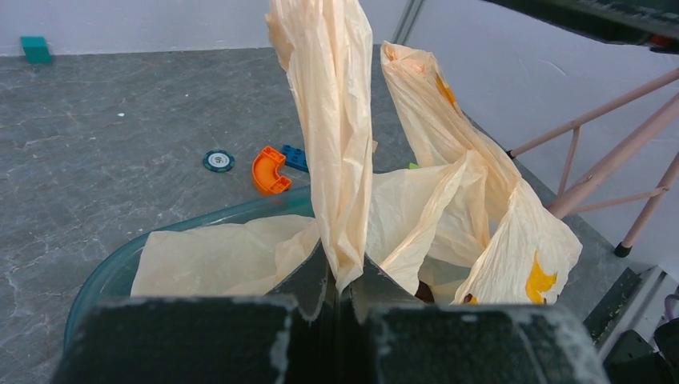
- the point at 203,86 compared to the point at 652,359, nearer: The point at 652,359.
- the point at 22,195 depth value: 35.4 cm.
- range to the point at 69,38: 49.9 cm.
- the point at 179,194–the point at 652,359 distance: 57.0 cm.
